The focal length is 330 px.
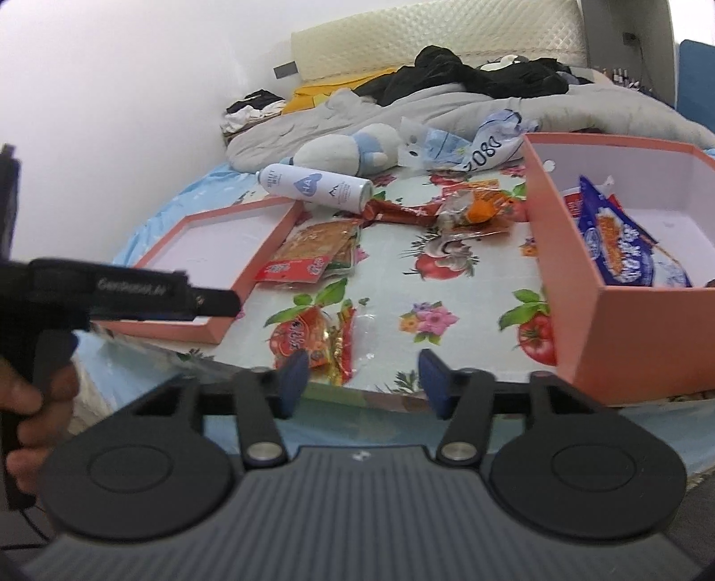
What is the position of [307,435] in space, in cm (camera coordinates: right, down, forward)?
(-4.8, 13.7, 25.6)

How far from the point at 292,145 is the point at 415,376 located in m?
0.742

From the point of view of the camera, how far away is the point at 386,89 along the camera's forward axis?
3.334 feet

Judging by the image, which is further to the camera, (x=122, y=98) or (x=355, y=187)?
(x=122, y=98)

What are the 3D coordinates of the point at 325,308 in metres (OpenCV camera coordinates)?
(-0.045, 0.040, 0.382)

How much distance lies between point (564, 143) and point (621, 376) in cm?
34.6

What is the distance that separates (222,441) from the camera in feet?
0.814

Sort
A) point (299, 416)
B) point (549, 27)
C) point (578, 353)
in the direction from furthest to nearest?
1. point (549, 27)
2. point (299, 416)
3. point (578, 353)

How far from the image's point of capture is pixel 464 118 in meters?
0.670

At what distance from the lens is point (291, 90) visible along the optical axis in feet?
6.602

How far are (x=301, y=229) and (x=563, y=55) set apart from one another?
1970 millimetres

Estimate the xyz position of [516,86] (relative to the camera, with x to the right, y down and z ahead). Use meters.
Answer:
(0.419, -0.513, 0.727)

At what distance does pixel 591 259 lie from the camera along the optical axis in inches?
6.25

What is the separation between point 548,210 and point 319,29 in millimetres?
2067

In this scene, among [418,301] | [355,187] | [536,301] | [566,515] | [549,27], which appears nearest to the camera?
[566,515]

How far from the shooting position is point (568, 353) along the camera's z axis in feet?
0.673

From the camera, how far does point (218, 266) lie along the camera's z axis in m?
0.526

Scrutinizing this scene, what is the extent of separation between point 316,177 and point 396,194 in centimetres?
14.7

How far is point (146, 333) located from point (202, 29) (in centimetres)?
213.2

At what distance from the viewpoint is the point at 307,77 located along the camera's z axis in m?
1.864

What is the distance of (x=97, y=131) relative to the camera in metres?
1.011

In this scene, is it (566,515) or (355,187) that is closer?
(566,515)

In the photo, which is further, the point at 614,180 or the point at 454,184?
the point at 454,184
